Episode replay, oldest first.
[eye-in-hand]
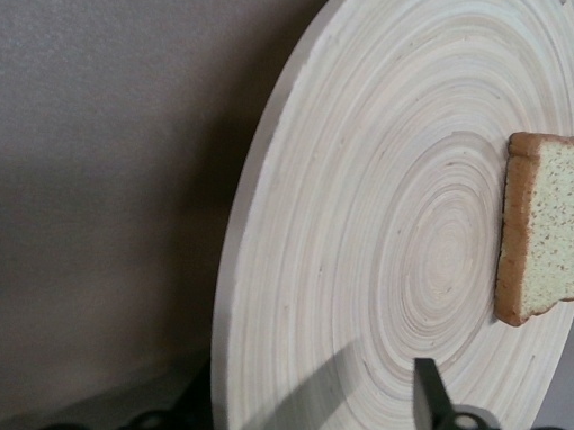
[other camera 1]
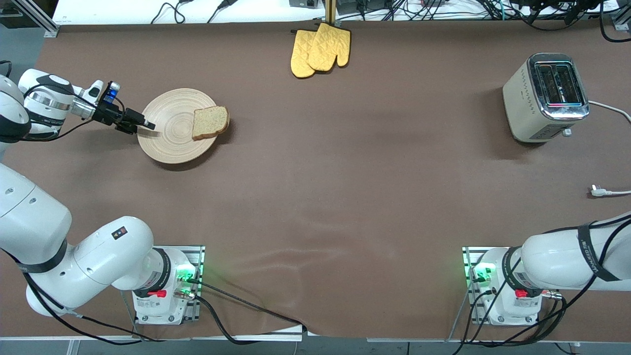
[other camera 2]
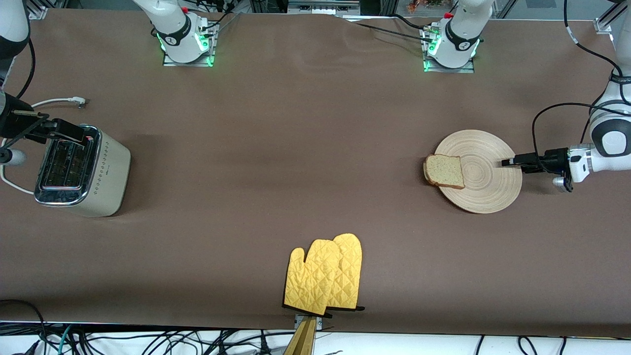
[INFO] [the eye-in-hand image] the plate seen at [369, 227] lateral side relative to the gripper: Right
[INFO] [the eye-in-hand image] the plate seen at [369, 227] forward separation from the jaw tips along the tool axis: 0.6 inches
